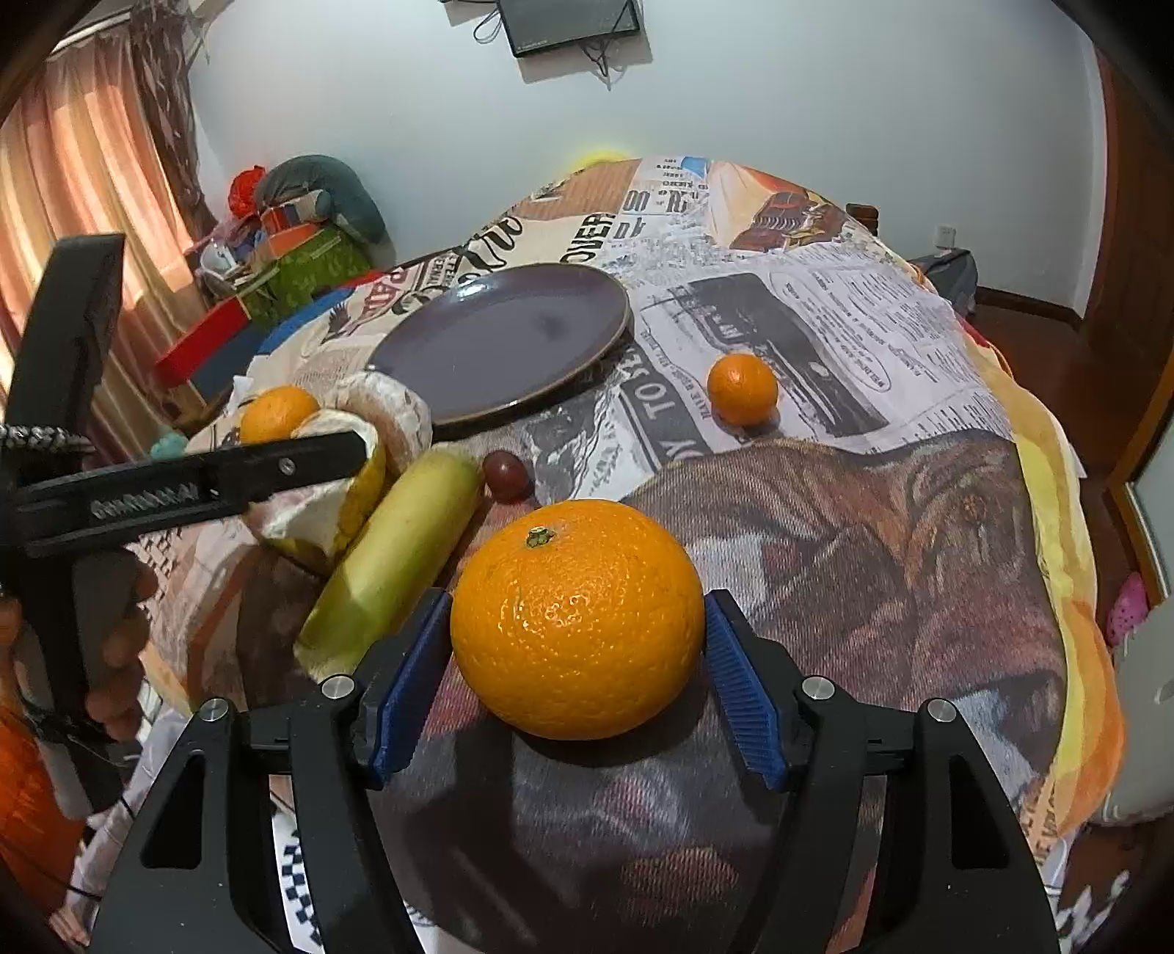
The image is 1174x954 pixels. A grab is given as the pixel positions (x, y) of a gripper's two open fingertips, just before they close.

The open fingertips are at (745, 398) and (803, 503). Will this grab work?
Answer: No

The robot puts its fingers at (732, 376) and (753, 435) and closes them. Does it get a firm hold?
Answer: Yes

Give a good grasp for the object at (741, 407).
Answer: [[693, 415], [792, 399]]

